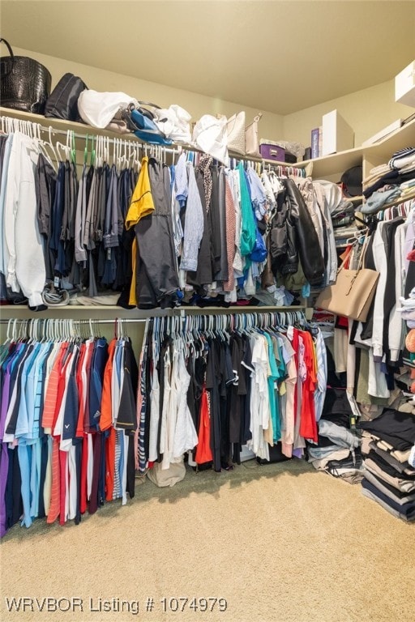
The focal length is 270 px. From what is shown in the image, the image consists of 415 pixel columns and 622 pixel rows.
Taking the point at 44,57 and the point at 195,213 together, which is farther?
the point at 44,57

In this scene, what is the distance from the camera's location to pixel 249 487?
183 cm

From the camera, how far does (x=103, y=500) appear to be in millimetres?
1652

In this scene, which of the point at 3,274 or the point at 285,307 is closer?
the point at 3,274

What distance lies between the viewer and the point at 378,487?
1.67 m

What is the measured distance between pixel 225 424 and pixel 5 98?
2.39 m

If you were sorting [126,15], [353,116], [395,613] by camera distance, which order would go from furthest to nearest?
[353,116]
[126,15]
[395,613]

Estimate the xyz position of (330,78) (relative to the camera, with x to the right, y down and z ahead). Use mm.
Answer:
(1019, -1926, 2227)

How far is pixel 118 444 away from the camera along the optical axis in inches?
65.1

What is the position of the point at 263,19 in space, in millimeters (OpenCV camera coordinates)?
(355, -1868, 1716)

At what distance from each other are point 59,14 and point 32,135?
0.84m

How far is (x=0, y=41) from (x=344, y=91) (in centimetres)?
260

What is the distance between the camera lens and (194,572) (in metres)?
1.24

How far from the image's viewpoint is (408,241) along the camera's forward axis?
154 centimetres

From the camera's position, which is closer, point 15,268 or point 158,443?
point 15,268

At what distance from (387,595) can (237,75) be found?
3352 mm

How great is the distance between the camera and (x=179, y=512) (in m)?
1.61

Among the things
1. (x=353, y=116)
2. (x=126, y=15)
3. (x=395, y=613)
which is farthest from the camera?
(x=353, y=116)

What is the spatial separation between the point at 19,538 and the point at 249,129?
2893mm

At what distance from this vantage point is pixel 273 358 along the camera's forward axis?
1.84m

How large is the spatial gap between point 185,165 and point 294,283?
100 cm

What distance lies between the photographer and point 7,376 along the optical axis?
1.43 meters

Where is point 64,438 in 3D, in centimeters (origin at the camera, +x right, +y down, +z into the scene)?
(-76, 67, 142)
